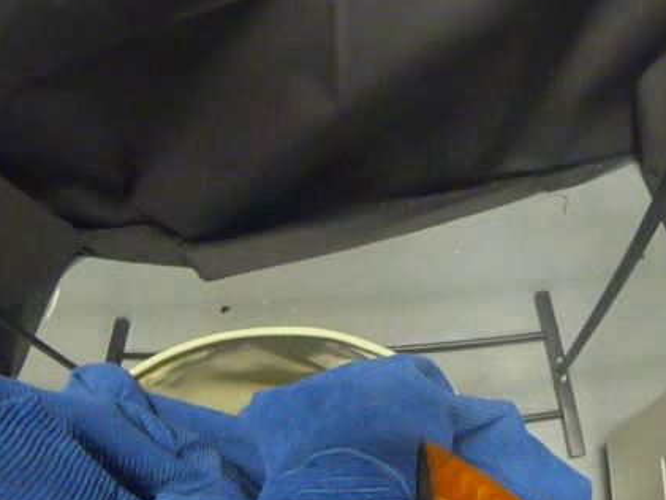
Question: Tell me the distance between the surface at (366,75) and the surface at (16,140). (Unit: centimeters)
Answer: 65.3 cm

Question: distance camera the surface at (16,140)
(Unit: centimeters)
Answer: 78.8 cm

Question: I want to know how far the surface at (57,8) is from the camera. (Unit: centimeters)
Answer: 62.3 cm

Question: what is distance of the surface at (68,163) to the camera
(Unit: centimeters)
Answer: 85.6 cm

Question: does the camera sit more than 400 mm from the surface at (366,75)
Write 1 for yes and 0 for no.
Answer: 1

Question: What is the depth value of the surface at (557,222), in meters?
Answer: 0.968 m

